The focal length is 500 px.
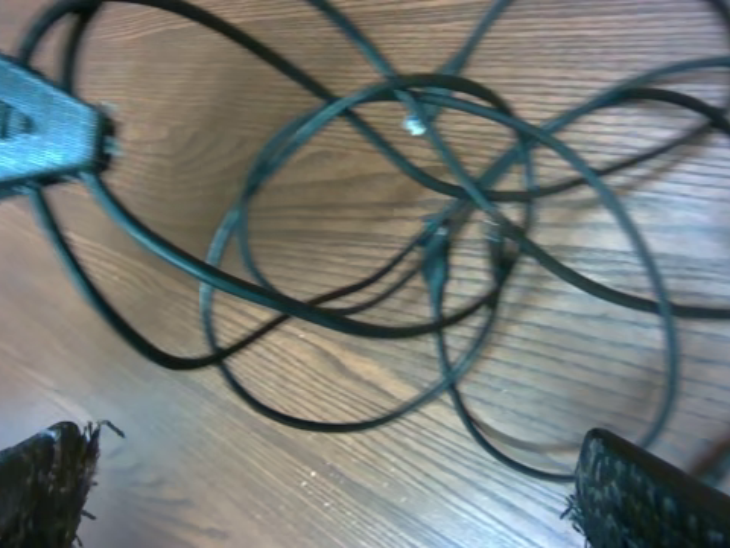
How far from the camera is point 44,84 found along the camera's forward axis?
4.79 inches

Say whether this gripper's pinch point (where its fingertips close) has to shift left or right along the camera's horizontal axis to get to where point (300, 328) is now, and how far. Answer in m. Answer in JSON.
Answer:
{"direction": "left", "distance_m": 0.038}

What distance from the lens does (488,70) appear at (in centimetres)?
26.8

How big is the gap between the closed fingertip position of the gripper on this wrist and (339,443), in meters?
0.221

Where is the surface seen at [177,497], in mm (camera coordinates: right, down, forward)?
(-149, 177, 383)

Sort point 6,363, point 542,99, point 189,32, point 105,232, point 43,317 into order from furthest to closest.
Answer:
point 6,363
point 43,317
point 105,232
point 189,32
point 542,99

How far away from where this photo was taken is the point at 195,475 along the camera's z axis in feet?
1.226

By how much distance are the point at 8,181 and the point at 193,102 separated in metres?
0.313

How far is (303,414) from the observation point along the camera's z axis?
12.62 inches

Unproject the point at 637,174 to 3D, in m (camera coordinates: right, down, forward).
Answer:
(0.123, -0.045, 0.227)

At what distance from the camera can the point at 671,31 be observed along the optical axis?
0.224m

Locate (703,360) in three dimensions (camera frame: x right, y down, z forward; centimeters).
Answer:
(14.0, 3.6, 21.0)

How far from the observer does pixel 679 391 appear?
0.214 m

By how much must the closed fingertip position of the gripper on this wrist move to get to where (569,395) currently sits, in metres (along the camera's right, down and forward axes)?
(0.101, 0.023, 0.142)

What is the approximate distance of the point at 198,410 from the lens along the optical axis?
376mm

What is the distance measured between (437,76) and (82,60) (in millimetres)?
448

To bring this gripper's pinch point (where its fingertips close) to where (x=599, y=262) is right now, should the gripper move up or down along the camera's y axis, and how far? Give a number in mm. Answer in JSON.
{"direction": "up", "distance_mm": 40}

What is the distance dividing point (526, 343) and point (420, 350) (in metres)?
0.059

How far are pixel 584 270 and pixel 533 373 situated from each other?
56 mm

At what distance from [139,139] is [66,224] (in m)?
0.145

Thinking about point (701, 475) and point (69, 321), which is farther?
point (69, 321)

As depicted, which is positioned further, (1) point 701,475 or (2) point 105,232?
(2) point 105,232

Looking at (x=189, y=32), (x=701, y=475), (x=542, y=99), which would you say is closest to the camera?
(x=701, y=475)

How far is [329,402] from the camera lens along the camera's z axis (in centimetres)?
31.0

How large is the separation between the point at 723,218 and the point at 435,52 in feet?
0.553

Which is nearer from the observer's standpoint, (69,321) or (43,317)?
(69,321)

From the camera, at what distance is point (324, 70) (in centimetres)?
33.1
